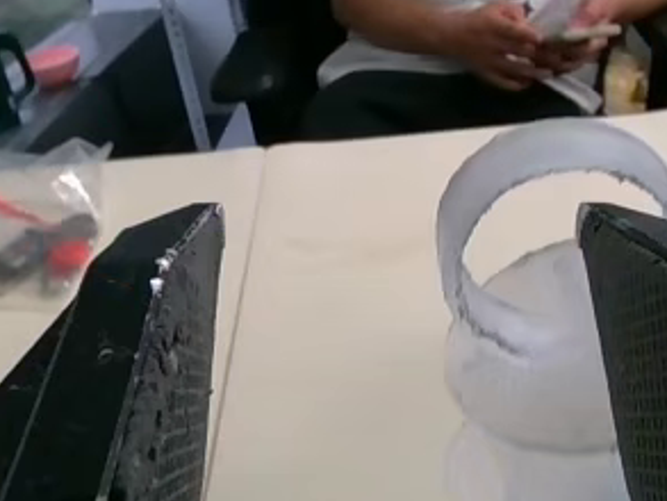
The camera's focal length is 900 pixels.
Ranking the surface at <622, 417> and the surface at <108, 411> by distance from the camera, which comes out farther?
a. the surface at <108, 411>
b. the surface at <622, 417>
b
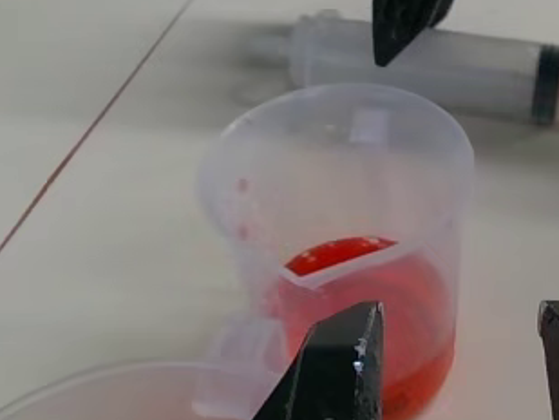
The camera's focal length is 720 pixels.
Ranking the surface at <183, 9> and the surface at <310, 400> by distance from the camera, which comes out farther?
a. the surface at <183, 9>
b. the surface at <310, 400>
a
